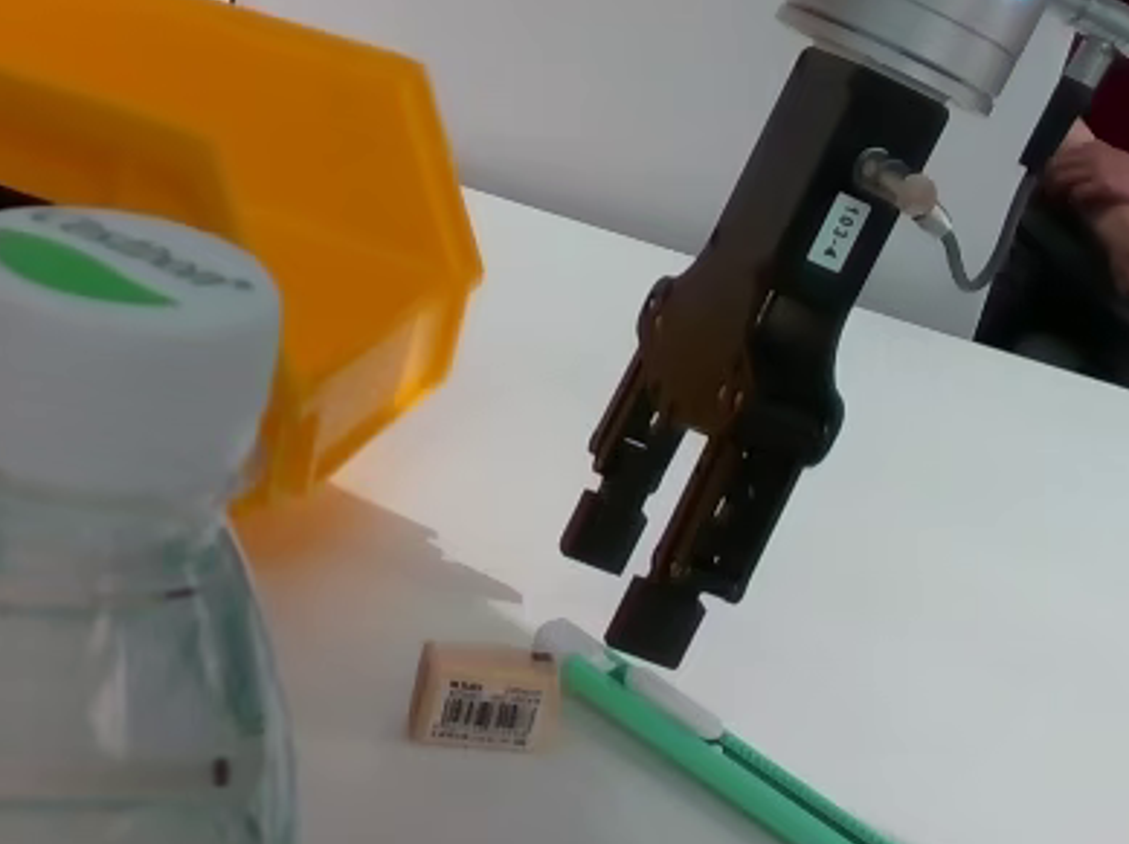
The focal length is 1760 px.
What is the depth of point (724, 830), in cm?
41.8
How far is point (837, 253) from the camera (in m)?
0.408
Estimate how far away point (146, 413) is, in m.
0.158
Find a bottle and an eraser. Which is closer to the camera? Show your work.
Bottle: at (15, 781), depth ~ 16.6 cm
Eraser: at (480, 700), depth ~ 41.9 cm
Depths: 16.6 < 41.9
Answer: bottle
